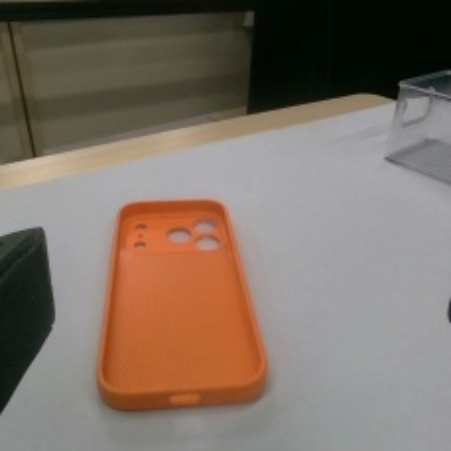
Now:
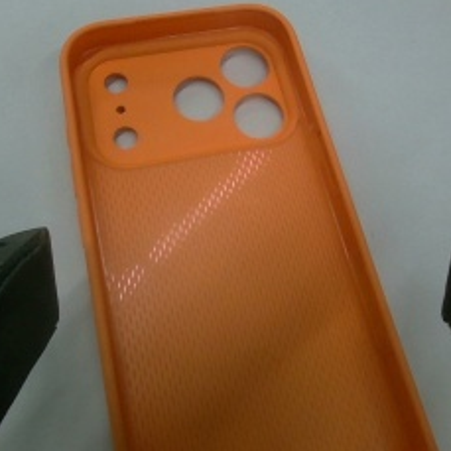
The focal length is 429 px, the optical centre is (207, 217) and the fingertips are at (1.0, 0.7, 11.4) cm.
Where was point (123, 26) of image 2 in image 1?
[148, 204]
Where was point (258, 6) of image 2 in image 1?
[212, 201]
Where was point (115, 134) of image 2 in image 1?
[135, 244]
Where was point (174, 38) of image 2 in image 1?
[172, 213]
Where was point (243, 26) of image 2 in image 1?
[205, 210]
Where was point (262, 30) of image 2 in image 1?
[214, 212]
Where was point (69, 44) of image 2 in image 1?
[122, 208]
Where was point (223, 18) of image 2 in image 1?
[196, 205]
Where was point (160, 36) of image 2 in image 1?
[166, 211]
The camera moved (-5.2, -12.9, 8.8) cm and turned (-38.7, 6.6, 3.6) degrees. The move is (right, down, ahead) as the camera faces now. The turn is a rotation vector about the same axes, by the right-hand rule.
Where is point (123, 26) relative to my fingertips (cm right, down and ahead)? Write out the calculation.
In image 1: (148, 204)
Lens distortion: small
Corrected for the turn = (148, 204) rotated by (38.7, -6.6, -3.6) degrees = (55, -147)
Disparity in y = -147 - 26 = -173 px
Pixels from centre = -147 - 217 = -364 px
Depth = (focal length · move down - pixels from centre · move ahead) / disparity = (429 · (-12.9) - (-364) · 8.8) / (-173) = (-5534.1 - (-3203.2)) / (-173) = -2330.9 / (-173) = 13.5 cm
Right of the camera = (x - centre x) · depth / focal length = (123 - 207) · 13.5 / 429 = -2.6 cm
Down from the camera = (y - centre y) · depth / focal length = (26 - 217) · 13.5 / 429 = -6.0 cm
Offset = (right, down, depth) - fingertips = (-2.6, -6.0, 13.5) - (1.0, 0.7, 11.4) = (-3.6, -6.7, 2.1) cm
If I closed now, would that point be between the fingertips? no
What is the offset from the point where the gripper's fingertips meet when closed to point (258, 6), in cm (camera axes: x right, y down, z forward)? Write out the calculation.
In image 1: (212, 201)
Lens distortion: small
Corrected for the turn = (212, 201) rotated by (38.7, -6.6, -3.6) degrees = (141, -154)
Disparity in y = -154 - 6 = -160 px
Pixels from centre = -154 - 217 = -371 px
Depth = (focal length · move down - pixels from centre · move ahead) / disparity = (429 · (-12.9) - (-371) · 8.8) / (-160) = (-5534.1 - (-3264.8)) / (-160) = -2269.3 / (-160) = 14.2 cm
Right of the camera = (x - centre x) · depth / focal length = (258 - 207) · 14.2 / 429 = 1.7 cm
Down from the camera = (y - centre y) · depth / focal length = (6 - 217) · 14.2 / 429 = -7.0 cm
Offset = (right, down, depth) - fingertips = (1.7, -7.0, 14.2) - (1.0, 0.7, 11.4) = (0.7, -7.7, 2.8) cm
If I closed now, would that point be between the fingertips? no
